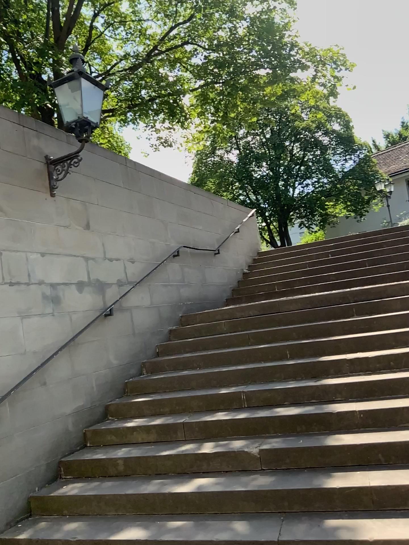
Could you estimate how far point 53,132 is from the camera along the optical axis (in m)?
4.48

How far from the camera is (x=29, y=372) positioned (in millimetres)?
3666

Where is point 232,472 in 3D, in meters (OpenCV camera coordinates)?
(0.19, 1.43, 3.23)

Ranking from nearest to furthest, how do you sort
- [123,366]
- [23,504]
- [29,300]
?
[23,504]
[29,300]
[123,366]

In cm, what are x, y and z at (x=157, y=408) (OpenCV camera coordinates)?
(-43, 125, 411)

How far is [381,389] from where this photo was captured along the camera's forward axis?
3650mm

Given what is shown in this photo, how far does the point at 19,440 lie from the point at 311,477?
7.08 feet

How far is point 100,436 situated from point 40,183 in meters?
2.37

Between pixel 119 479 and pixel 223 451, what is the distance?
2.69 ft

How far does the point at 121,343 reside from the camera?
4863 mm

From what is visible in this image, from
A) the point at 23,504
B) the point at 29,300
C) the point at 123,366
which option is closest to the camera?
the point at 23,504

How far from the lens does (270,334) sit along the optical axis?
495cm

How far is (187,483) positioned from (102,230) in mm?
2811

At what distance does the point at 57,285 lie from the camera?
4.16 metres

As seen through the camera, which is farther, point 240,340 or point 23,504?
point 240,340

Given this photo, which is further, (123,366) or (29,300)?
(123,366)

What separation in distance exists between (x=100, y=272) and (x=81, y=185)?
978 mm

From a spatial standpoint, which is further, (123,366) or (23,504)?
(123,366)

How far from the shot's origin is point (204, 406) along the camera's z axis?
4.02m

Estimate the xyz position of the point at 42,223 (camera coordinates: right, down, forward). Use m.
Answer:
(-1.49, -0.43, 4.16)

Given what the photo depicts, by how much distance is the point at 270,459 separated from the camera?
3242 millimetres

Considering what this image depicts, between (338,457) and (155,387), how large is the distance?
1949 millimetres

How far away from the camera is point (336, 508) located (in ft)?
9.15
